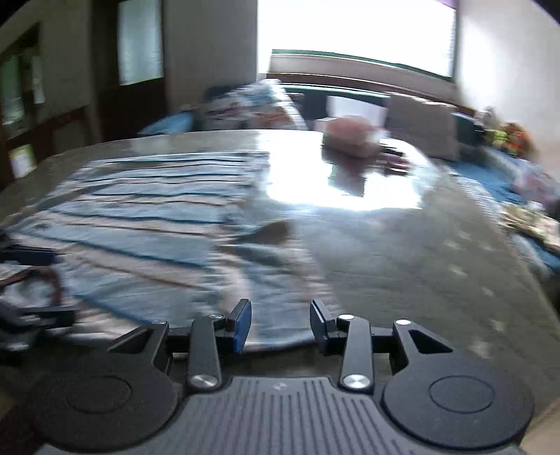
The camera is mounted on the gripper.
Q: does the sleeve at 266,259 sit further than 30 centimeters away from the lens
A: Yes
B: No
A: B: No
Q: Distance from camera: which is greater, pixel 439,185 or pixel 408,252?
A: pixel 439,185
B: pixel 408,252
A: A: pixel 439,185
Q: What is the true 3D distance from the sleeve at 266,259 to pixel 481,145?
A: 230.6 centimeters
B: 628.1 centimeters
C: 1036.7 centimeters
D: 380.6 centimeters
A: A: 230.6 centimeters
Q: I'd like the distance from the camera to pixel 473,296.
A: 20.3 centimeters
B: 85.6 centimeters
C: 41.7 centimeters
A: A: 20.3 centimeters
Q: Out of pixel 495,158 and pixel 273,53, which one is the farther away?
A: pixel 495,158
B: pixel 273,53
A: B: pixel 273,53
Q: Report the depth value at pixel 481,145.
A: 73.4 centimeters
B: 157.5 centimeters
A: B: 157.5 centimeters
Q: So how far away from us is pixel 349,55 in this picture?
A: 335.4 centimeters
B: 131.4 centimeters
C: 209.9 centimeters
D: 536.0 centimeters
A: C: 209.9 centimeters
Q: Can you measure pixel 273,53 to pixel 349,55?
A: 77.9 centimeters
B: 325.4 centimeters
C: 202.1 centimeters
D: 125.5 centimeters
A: A: 77.9 centimeters
